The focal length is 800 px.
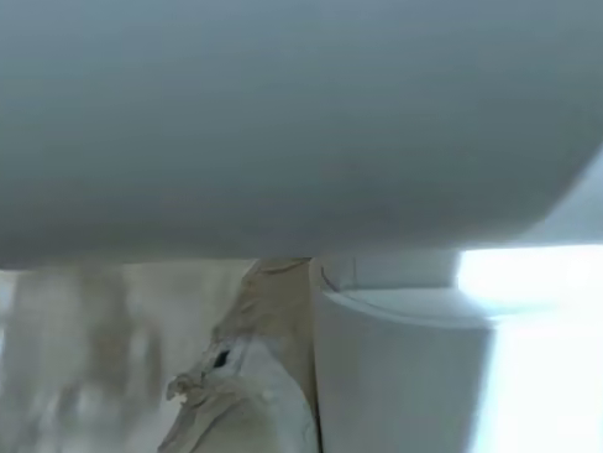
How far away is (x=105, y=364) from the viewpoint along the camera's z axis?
806mm

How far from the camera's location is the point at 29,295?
774mm

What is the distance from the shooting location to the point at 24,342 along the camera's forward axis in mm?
784

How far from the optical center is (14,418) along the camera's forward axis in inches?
31.03

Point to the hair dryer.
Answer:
[461, 430]

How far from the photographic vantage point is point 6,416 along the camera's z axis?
2.581 feet

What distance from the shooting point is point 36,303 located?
0.783 metres
